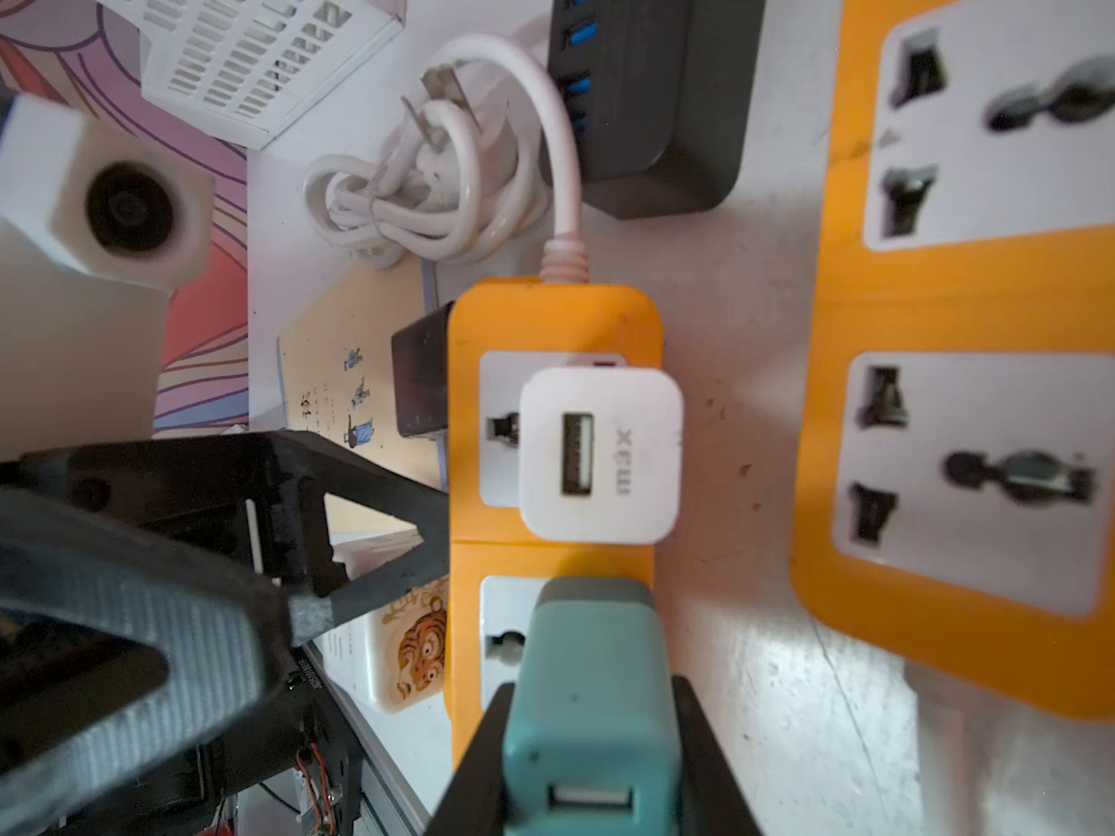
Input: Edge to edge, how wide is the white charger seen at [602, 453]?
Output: 3.3 centimetres
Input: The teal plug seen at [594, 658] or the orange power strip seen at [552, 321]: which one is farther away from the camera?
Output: the orange power strip
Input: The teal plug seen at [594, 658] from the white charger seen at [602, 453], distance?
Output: 3.5 centimetres
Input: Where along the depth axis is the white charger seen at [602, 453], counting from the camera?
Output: 9.5 centimetres
